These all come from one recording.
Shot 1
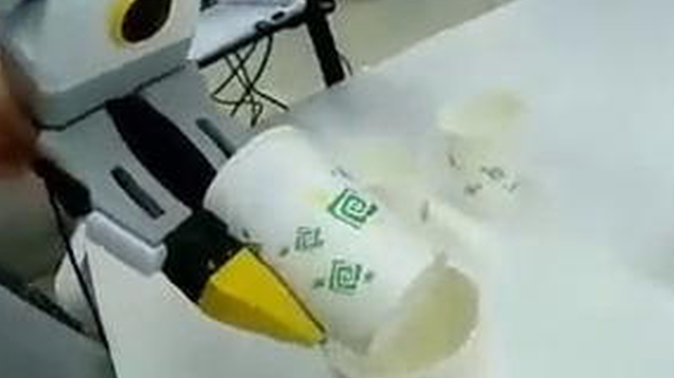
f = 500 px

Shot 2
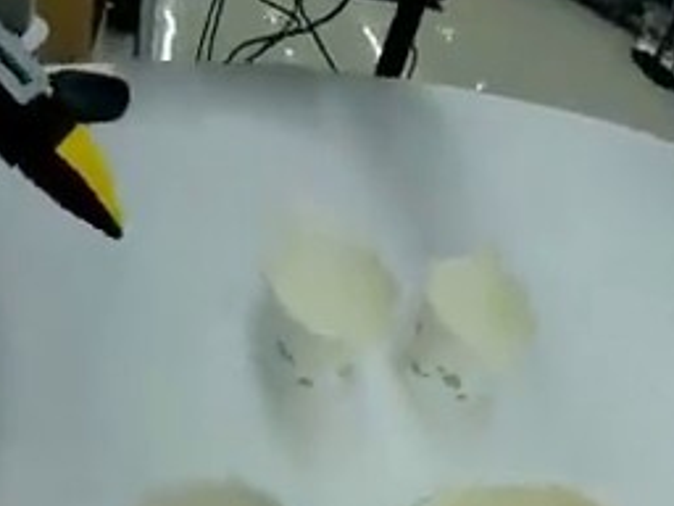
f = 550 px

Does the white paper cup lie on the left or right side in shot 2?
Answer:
right
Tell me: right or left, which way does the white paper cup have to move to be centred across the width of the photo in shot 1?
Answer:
left
